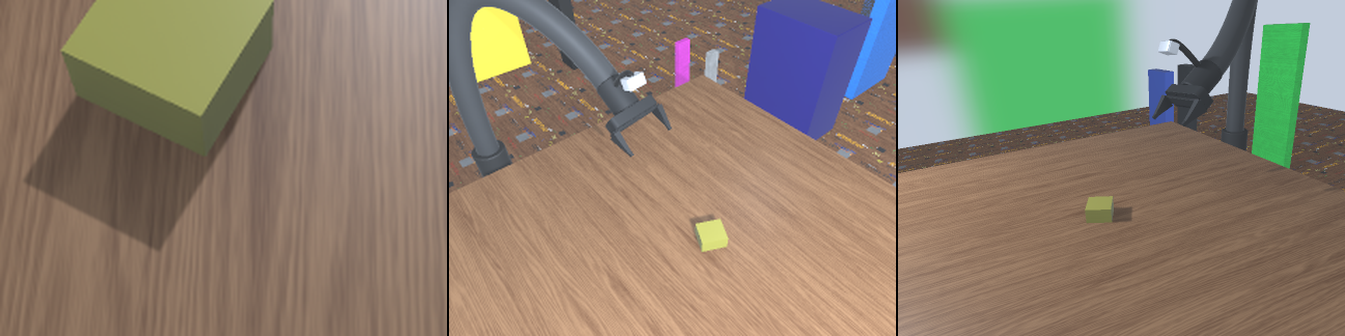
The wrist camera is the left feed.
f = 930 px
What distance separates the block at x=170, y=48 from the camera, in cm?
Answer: 34.4 centimetres
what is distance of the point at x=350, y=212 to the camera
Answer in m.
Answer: 0.349 metres
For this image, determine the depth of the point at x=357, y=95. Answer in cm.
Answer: 37.0 centimetres
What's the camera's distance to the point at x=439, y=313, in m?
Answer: 0.331 metres
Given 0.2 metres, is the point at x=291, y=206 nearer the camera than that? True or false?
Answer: false
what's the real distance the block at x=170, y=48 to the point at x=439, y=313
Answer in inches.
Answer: 5.4 inches
